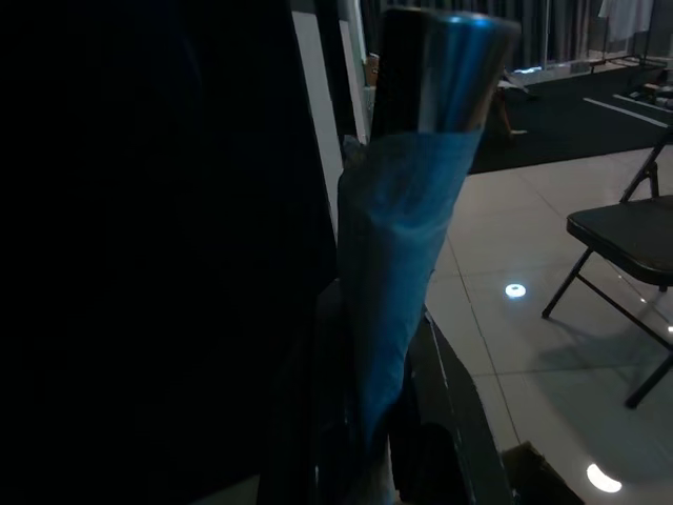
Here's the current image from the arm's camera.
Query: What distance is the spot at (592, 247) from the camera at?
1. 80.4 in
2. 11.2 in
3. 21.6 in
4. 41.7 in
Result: 4. 41.7 in
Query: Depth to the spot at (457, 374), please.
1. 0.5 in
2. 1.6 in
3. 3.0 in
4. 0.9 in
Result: 3. 3.0 in
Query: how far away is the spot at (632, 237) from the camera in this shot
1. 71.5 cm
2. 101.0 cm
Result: 2. 101.0 cm
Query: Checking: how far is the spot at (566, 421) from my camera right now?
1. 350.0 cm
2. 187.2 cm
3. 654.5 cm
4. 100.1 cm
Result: 4. 100.1 cm
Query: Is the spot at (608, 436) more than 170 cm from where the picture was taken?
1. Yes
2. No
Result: 2. No
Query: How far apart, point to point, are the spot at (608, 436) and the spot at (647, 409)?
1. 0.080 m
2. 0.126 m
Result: 2. 0.126 m
